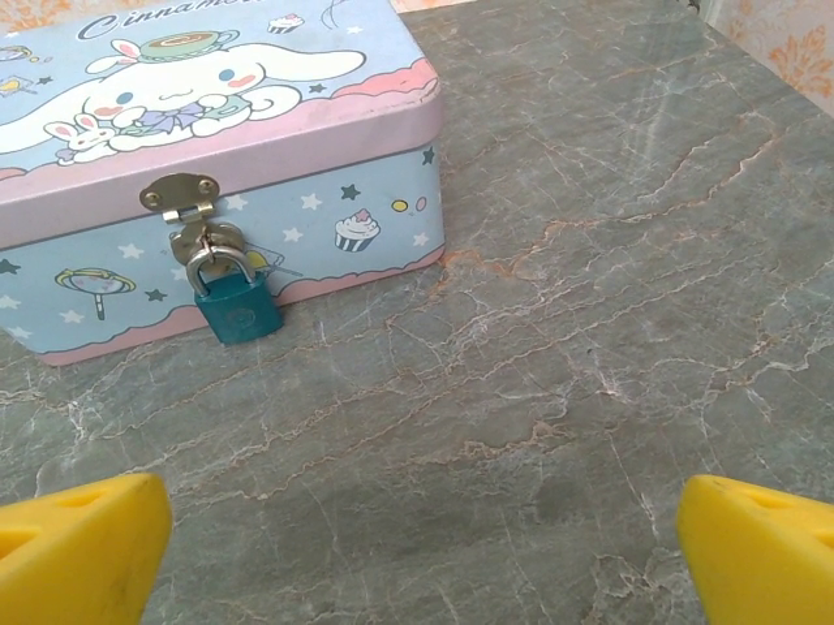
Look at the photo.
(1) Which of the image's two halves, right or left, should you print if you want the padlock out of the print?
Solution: right
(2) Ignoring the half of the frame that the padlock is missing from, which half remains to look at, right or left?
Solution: left
